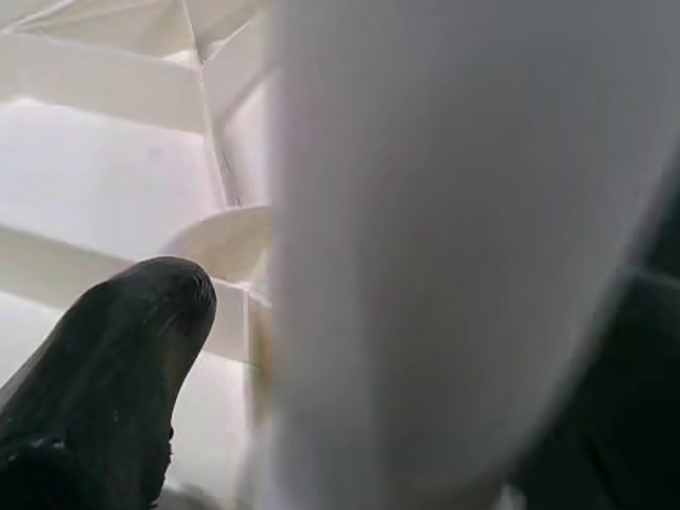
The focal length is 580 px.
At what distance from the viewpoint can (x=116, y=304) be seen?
75 millimetres

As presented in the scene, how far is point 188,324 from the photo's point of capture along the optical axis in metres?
0.085

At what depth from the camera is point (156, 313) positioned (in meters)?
0.079

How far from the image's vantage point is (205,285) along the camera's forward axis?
99 millimetres

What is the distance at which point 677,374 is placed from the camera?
0.229 ft

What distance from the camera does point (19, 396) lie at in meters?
0.060

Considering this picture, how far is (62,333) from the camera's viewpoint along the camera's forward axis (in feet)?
0.224

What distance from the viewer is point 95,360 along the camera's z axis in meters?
0.064
